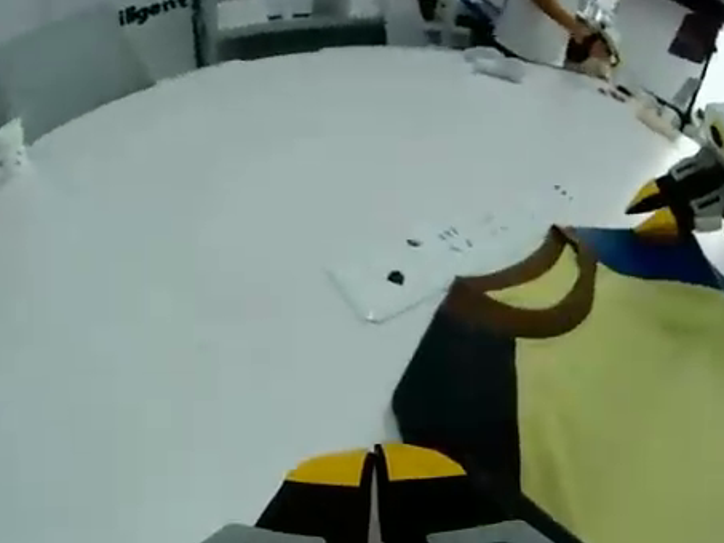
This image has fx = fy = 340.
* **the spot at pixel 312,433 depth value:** 14.1 centimetres.
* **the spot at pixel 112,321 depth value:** 16.8 centimetres.
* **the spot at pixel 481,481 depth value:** 7.2 centimetres.
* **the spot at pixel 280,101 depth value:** 39.5 centimetres.
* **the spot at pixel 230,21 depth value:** 123.2 centimetres.
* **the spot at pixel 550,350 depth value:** 17.2 centimetres.
